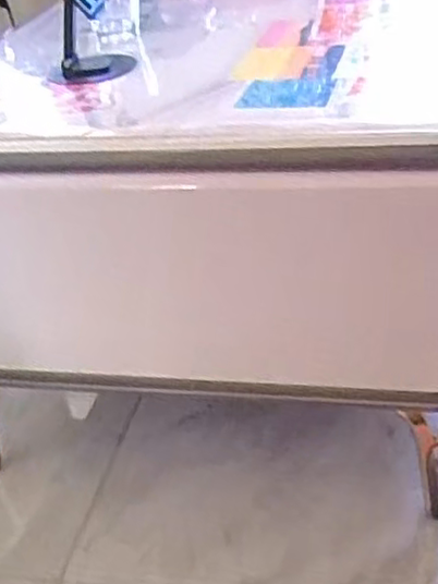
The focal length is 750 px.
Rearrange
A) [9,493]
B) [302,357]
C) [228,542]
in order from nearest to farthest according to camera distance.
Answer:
[302,357] < [228,542] < [9,493]

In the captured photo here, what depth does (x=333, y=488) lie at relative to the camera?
2.935 ft

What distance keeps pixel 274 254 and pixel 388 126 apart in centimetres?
16.3

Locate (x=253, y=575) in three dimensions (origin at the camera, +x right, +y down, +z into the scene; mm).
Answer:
(37, 299, 813)

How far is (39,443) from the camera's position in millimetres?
1001

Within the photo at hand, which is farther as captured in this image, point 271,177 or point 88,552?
point 88,552

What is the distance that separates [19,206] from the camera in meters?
0.719

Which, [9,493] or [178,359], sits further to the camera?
[9,493]

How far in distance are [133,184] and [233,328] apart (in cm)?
18.1

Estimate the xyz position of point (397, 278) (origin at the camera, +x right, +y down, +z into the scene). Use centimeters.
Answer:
(16.4, -1.3, 68.6)

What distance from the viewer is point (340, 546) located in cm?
82.9

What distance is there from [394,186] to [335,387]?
0.775 feet

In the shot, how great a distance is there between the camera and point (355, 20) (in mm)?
854

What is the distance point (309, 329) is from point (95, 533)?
0.356 metres

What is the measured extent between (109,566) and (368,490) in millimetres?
304

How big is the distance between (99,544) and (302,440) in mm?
270

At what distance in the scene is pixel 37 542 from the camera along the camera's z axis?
0.886m

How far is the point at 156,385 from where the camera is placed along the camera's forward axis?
81.3cm

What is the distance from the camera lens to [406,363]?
0.734m

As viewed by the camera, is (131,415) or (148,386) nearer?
(148,386)

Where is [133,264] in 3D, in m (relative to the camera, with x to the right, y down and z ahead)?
(-0.083, -0.027, 0.737)

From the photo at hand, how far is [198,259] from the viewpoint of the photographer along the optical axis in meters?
0.722

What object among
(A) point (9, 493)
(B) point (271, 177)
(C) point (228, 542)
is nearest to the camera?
(B) point (271, 177)
